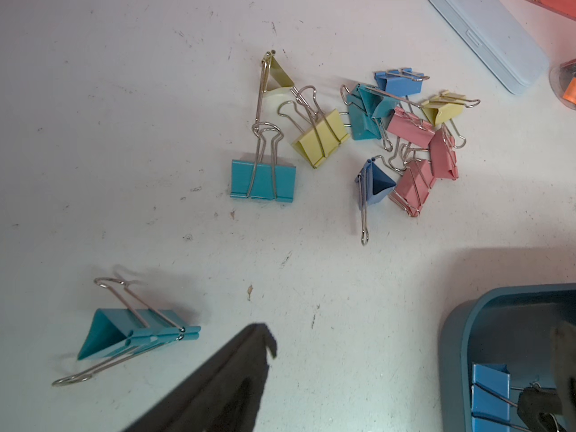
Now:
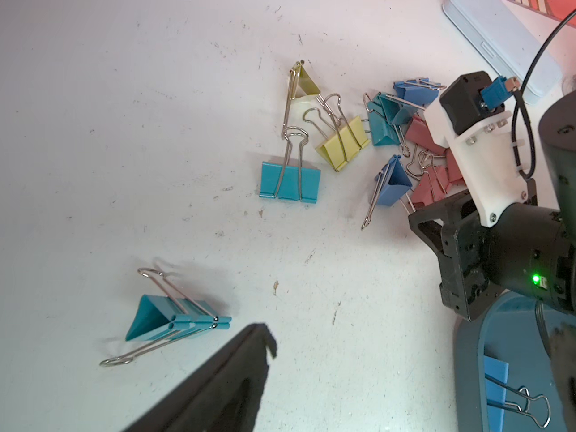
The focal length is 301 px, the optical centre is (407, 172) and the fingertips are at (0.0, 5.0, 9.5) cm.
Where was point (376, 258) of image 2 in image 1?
[357, 257]
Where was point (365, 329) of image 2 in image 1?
[346, 331]
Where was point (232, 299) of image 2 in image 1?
[202, 307]
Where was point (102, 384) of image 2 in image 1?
[58, 403]
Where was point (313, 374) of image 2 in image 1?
[292, 381]
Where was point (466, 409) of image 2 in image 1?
[450, 408]
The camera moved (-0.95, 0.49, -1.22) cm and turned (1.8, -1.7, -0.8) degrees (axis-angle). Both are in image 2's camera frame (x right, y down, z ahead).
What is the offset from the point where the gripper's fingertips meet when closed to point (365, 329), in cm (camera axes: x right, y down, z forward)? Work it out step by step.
In image 1: (346, 331)
Lens distortion: small
Without the rotation = (346, 331) rotated by (-1.8, 1.7, 0.8) degrees = (352, 342)
Disparity in x = 352 - 365 = -13 px
Pixels from centre = 352 - 407 = -55 px
Depth = (focal length × move right - pixels from centre × move ahead) / disparity = (301 × (-0.95) - (-55) × (-1.22)) / (-13) = (-285.95 - 67.1) / (-13) = -353.05 / (-13) = 27.2 cm
Right of the camera ≈ -3.8 cm
Down from the camera ≈ 13.3 cm
Offset = (right, down, depth) - fingertips = (-3.8, 13.3, 27.2) - (0.0, 5.0, 9.5) = (-3.8, 8.3, 17.7) cm
Between the fingers? no
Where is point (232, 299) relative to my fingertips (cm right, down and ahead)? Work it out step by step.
In image 1: (202, 307)
Lens distortion: small
Without the rotation = (202, 307) rotated by (-1.8, 1.7, 0.8) degrees = (210, 313)
Disparity in x = 210 - 232 = -22 px
Pixels from centre = 210 - 407 = -197 px
Depth = (focal length × move right - pixels from centre × move ahead) / disparity = (301 × (-0.95) - (-197) × (-1.22)) / (-22) = (-285.95 - 240.34) / (-22) = -526.29 / (-22) = 23.9 cm
Right of the camera ≈ -13.9 cm
Down from the camera ≈ 9.5 cm
Offset = (right, down, depth) - fingertips = (-13.9, 9.5, 23.9) - (0.0, 5.0, 9.5) = (-13.9, 4.5, 14.4) cm
Between the fingers? no
